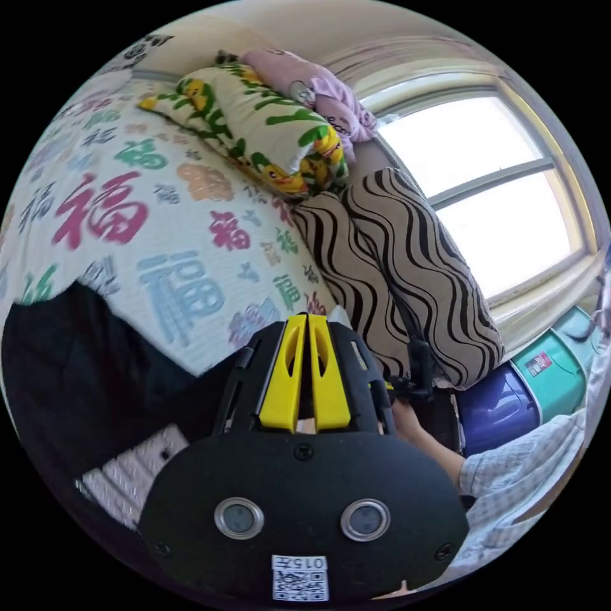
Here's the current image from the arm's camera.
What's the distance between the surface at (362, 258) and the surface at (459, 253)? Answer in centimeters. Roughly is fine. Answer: 43 cm.
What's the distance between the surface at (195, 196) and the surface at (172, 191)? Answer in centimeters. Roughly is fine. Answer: 7 cm.
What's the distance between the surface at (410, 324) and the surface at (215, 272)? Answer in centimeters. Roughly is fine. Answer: 73 cm.
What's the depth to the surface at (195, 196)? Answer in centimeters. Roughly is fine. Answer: 34 cm.
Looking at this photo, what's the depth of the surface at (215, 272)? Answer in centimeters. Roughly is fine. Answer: 34 cm.
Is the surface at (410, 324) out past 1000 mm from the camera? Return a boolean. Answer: False
